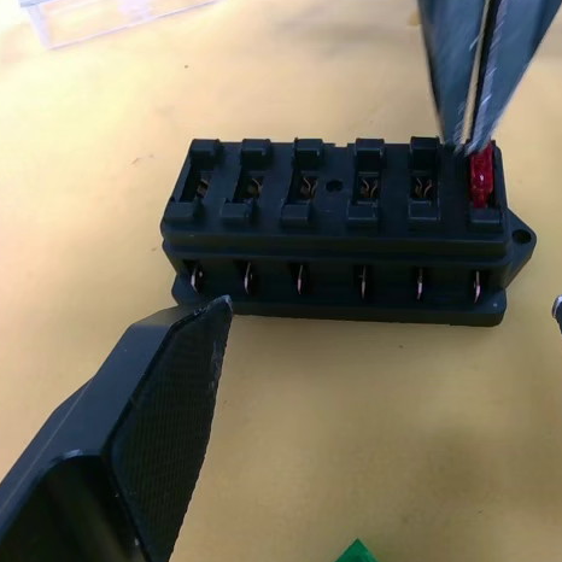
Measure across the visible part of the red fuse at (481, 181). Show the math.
Physical size ≈ 1.4 cm
Edges: (480, 152), (483, 207)
Apparent size = √((483 - 480)² + (207 - 152)²) = 55 px
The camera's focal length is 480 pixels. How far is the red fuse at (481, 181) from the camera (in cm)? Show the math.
Depth = focal length · physical size / apparent size = 480 · 1.4 / 55 = 12.2 cm
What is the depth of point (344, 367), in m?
0.128
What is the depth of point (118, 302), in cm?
14.6
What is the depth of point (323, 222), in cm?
12.0
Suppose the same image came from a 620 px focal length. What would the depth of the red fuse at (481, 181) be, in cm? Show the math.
Depth = focal length · physical size / apparent size = 620 · 1.4 / 55 = 15.8 cm
